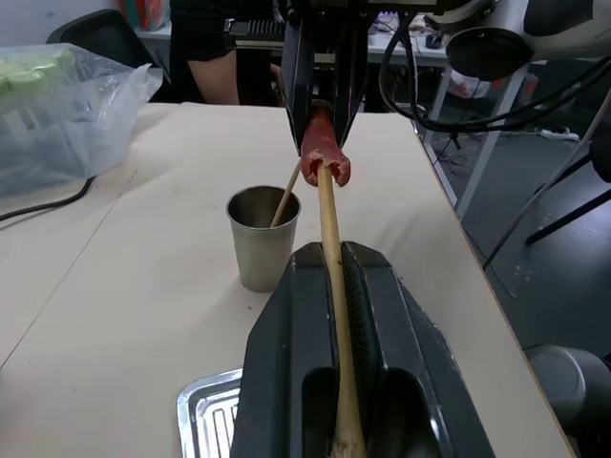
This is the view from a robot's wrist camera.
The estimated depth of the spot at pixel (513, 24) from the camera is 28.2 cm.
In this image, the depth of the skewer @ (329, 230) is roughly 9.7 cm.
Relative to the camera, the sausage @ (325, 160) sits at a depth of 12.7 cm.
As the crow flies, the spot at pixel (179, 250) to the spot at pixel (205, 14) is 67.2 cm.
Seen from the camera, of the spot at pixel (121, 100) and the spot at pixel (300, 21) the further one is the spot at pixel (121, 100).
